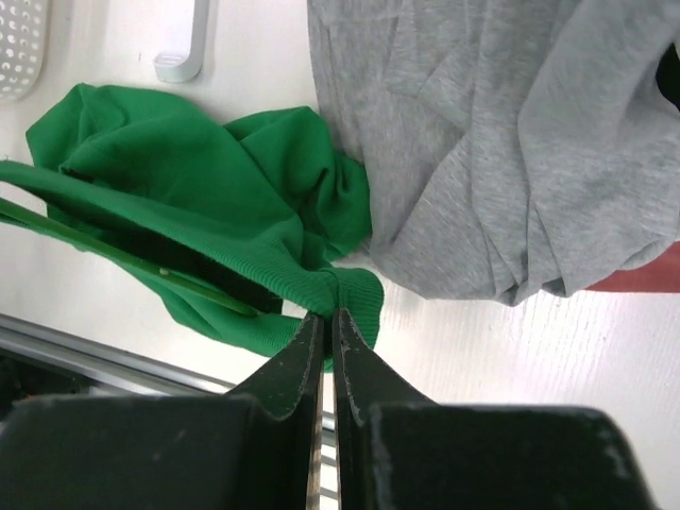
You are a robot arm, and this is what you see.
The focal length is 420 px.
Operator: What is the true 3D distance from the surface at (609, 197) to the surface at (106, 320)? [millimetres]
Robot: 429 millimetres
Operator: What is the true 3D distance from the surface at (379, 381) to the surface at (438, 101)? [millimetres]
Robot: 224 millimetres
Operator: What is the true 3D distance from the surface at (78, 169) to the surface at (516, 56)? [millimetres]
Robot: 318 millimetres
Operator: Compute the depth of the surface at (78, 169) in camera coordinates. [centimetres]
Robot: 32.3 centimetres
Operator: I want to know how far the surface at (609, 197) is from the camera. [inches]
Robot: 8.3 inches
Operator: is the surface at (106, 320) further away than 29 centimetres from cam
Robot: yes
